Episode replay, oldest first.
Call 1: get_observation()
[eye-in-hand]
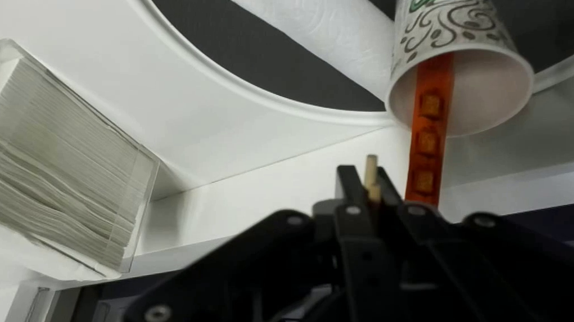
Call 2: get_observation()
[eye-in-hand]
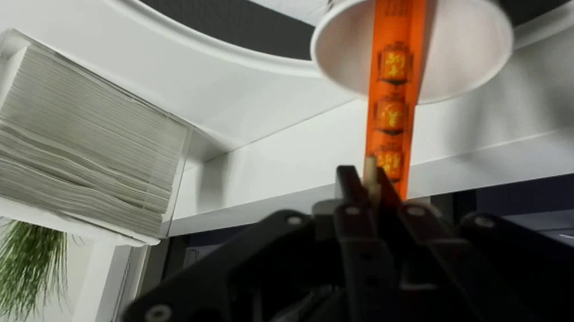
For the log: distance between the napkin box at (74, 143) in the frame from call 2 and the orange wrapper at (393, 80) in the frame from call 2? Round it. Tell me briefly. Roughly 42 centimetres.
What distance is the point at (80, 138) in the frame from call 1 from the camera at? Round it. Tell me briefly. 52 centimetres.
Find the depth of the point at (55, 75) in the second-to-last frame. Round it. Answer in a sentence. That's 48 centimetres.
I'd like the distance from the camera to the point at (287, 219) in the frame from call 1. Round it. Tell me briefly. Depth: 12 centimetres.
